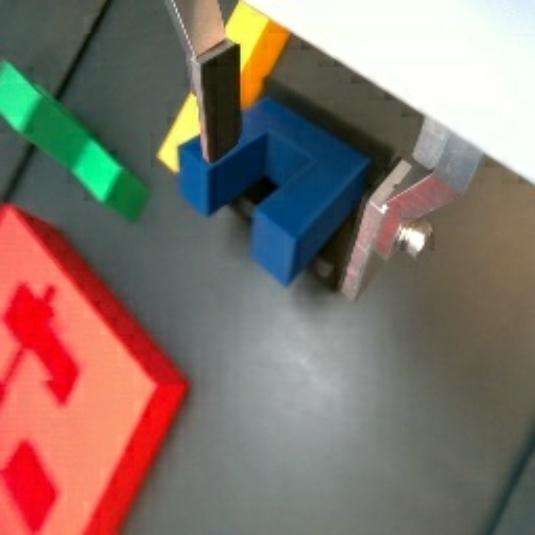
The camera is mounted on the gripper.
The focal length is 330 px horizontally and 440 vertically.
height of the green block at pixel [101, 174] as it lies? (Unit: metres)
Around 0.04 m.
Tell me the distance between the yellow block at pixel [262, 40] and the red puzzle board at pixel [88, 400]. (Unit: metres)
Around 0.27 m.
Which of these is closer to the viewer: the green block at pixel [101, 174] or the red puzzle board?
The red puzzle board.
